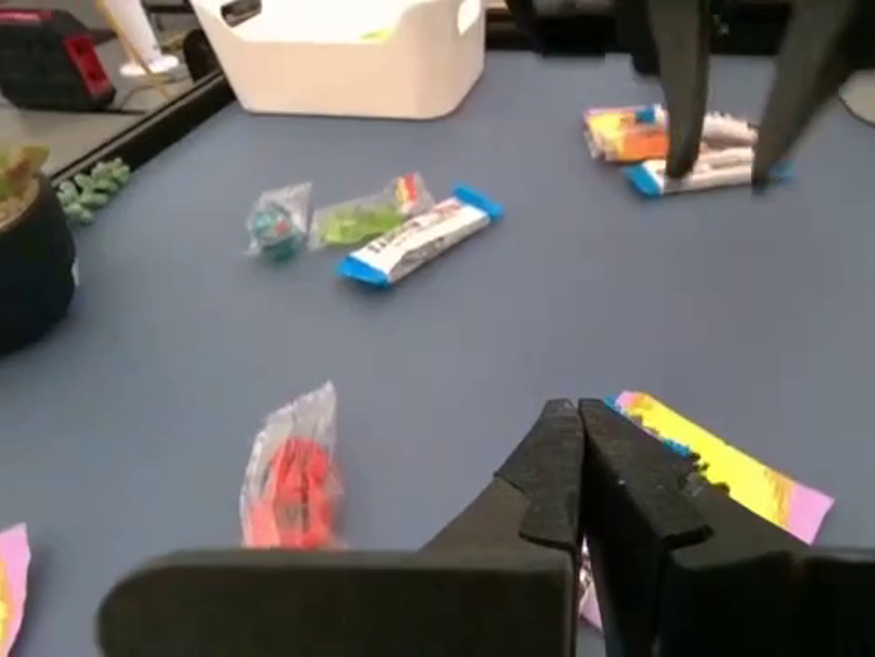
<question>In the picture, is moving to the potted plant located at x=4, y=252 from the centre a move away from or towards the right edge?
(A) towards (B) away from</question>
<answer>B</answer>
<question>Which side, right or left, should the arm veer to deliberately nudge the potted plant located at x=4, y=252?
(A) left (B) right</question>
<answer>A</answer>
